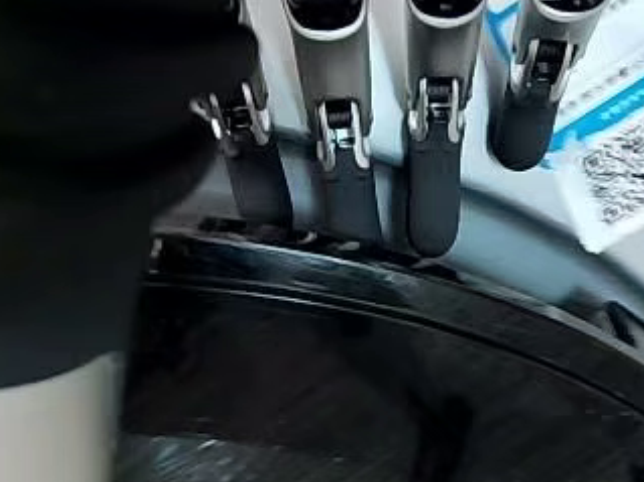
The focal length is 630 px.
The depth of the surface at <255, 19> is 13.1 centimetres.
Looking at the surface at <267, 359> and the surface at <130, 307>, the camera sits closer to the surface at <130, 307>.
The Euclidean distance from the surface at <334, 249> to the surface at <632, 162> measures 8.4 centimetres.
